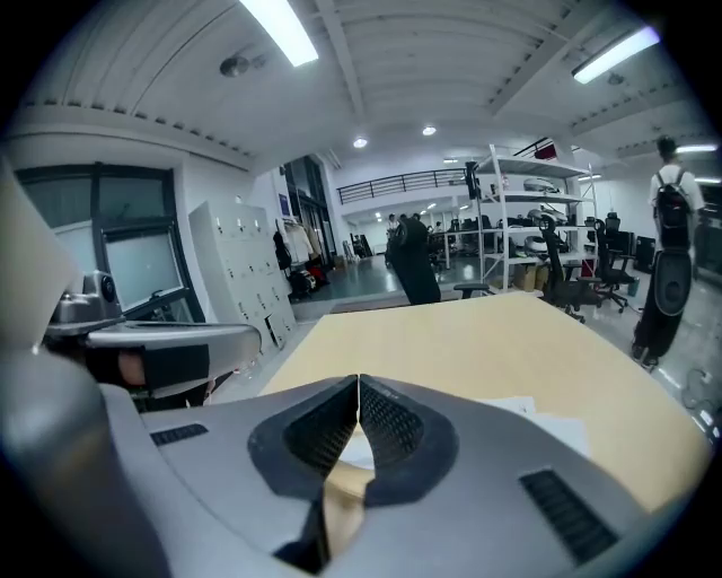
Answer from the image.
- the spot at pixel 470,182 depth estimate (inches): 71.5
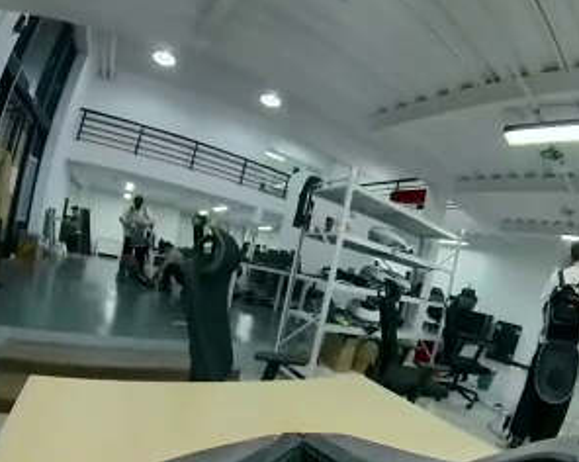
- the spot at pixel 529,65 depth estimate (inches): 66.1
